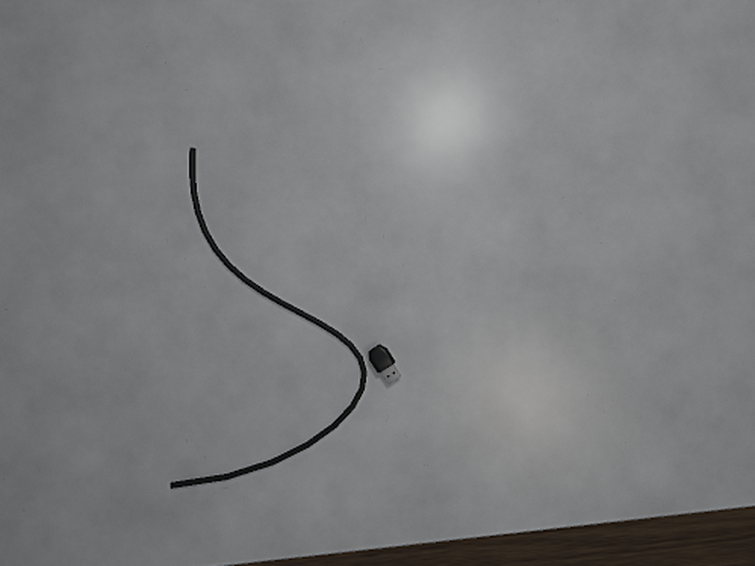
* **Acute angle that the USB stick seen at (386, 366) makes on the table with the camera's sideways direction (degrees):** 57
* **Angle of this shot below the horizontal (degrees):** 87
